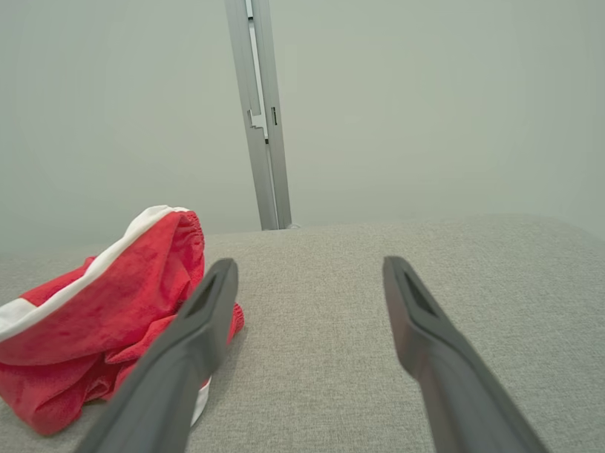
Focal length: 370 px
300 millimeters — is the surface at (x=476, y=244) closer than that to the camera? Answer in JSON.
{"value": false}
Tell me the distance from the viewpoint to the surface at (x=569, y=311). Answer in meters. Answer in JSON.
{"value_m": 0.306}
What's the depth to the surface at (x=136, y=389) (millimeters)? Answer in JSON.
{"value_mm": 66}
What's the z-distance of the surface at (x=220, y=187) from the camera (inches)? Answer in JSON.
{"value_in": 29.1}
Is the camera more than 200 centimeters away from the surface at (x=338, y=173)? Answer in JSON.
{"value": false}
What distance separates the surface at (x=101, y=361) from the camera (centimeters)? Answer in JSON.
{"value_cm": 23.8}
